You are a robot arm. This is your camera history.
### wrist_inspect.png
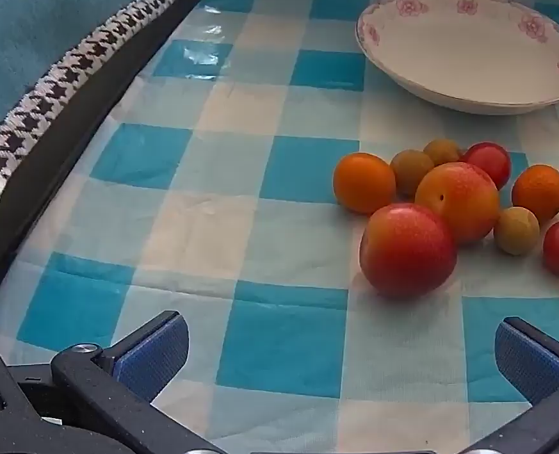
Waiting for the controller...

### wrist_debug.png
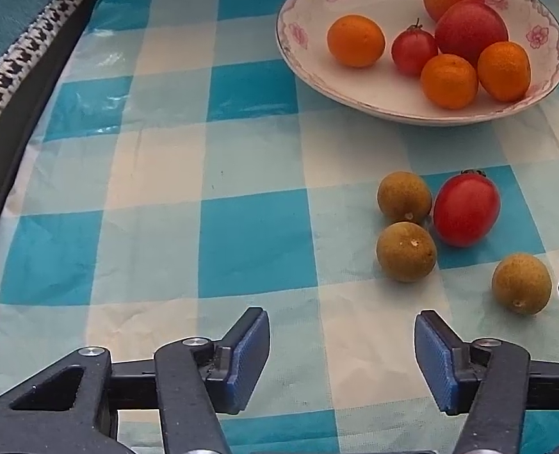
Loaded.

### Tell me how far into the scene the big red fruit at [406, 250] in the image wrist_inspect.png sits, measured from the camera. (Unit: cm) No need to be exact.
Measured from the camera, the big red fruit at [406, 250] in the image wrist_inspect.png is 21cm away.

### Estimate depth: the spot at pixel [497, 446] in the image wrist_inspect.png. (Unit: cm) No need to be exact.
The distance from the camera to the spot at pixel [497, 446] in the image wrist_inspect.png is 6cm.

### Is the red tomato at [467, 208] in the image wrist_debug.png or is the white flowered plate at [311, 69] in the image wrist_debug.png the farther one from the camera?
Of the red tomato at [467, 208] in the image wrist_debug.png and the white flowered plate at [311, 69] in the image wrist_debug.png, the one farther from the camera is the white flowered plate.

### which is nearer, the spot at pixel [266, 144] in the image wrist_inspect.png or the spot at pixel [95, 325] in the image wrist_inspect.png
For the spot at pixel [266, 144] in the image wrist_inspect.png versus the spot at pixel [95, 325] in the image wrist_inspect.png, closer to the camera is the spot at pixel [95, 325] in the image wrist_inspect.png.

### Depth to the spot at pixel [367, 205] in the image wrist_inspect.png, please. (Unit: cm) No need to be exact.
The spot at pixel [367, 205] in the image wrist_inspect.png sits 26cm from the camera.

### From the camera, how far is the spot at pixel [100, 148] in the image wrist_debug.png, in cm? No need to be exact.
The distance between the lens and the spot at pixel [100, 148] in the image wrist_debug.png is 28cm.

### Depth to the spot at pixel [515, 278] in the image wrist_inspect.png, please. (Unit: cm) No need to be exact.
The depth of the spot at pixel [515, 278] in the image wrist_inspect.png is 23cm.

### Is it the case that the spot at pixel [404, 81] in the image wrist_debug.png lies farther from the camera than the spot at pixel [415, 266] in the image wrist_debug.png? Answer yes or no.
Yes

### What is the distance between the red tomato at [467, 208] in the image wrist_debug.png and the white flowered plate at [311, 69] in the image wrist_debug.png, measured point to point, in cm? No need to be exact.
The white flowered plate at [311, 69] in the image wrist_debug.png lies at a distance from the red tomato at [467, 208] in the image wrist_debug.png of about 13cm.

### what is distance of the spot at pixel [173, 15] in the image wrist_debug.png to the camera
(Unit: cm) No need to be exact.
The z-distance from the camera to the spot at pixel [173, 15] in the image wrist_debug.png is 35cm.

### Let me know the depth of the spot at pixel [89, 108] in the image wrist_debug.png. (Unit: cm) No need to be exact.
Measured from the camera, the spot at pixel [89, 108] in the image wrist_debug.png is 30cm away.

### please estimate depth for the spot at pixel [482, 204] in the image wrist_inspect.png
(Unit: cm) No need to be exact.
The z-distance from the camera to the spot at pixel [482, 204] in the image wrist_inspect.png is 22cm.

